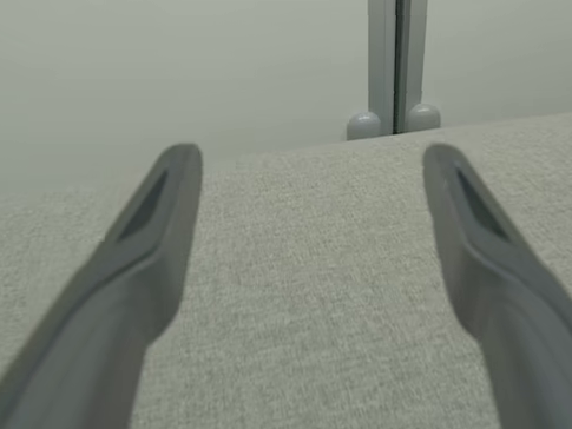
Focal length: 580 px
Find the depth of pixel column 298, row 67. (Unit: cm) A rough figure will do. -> ~59 centimetres
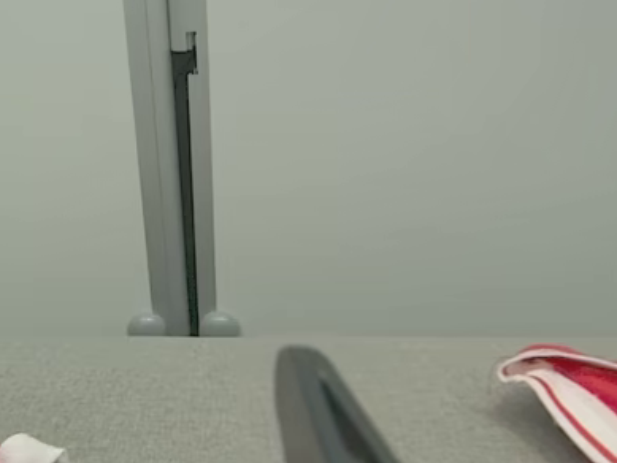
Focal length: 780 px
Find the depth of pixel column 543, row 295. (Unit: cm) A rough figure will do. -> ~74 centimetres
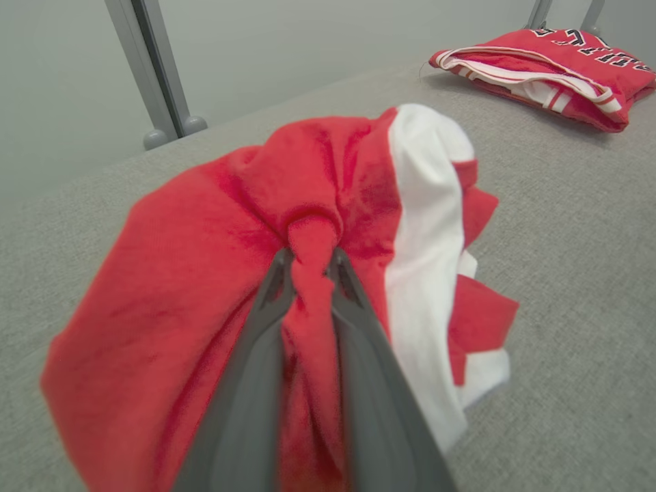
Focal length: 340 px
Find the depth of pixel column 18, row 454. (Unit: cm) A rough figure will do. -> ~12 centimetres
